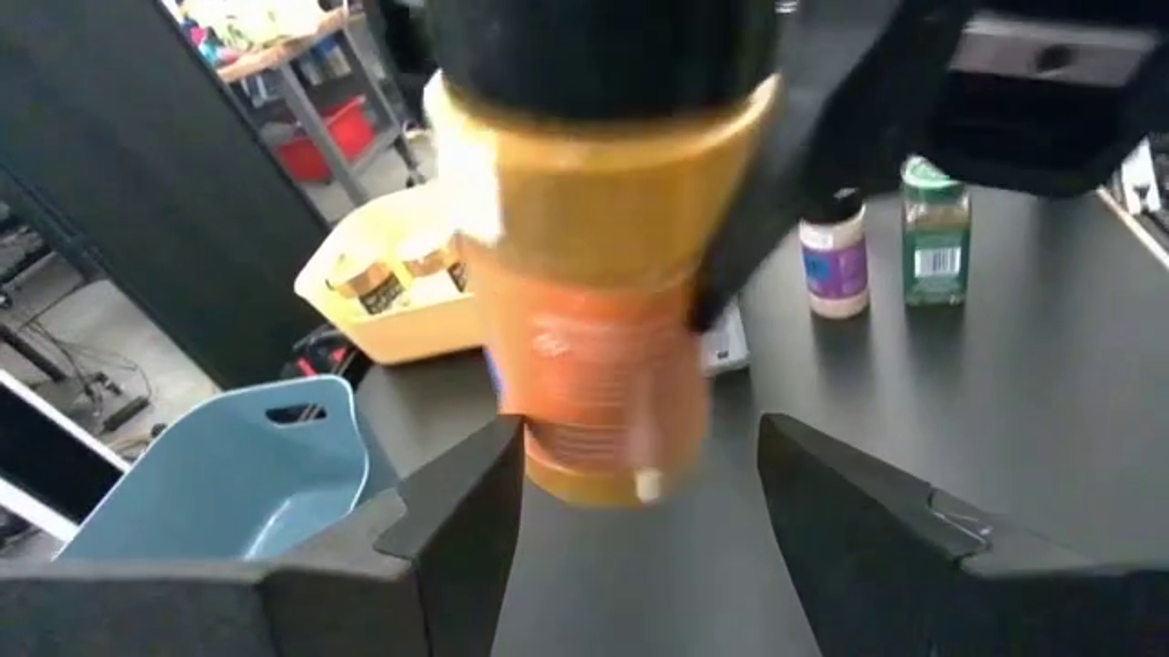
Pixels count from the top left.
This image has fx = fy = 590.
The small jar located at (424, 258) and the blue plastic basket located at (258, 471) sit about 23.7 centimeters from each other.
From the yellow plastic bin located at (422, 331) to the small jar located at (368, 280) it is 7.8 centimeters.
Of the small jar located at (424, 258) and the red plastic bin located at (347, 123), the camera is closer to the small jar.
